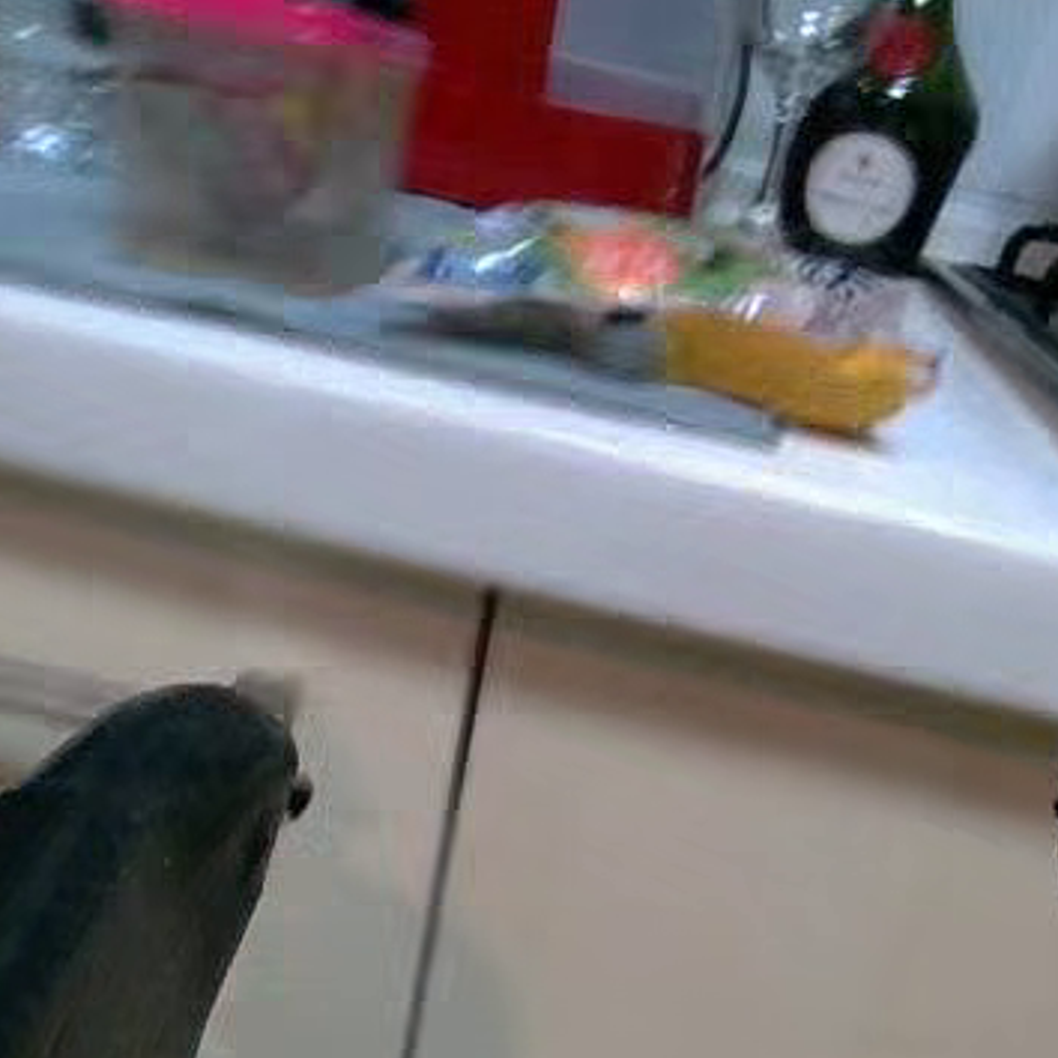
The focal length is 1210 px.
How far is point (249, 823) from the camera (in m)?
0.093
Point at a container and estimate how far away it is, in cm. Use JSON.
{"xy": [261, 115], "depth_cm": 27.9}
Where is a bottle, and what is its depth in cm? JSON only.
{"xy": [886, 135], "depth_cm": 61.5}
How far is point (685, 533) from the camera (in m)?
0.252
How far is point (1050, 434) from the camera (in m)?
0.339
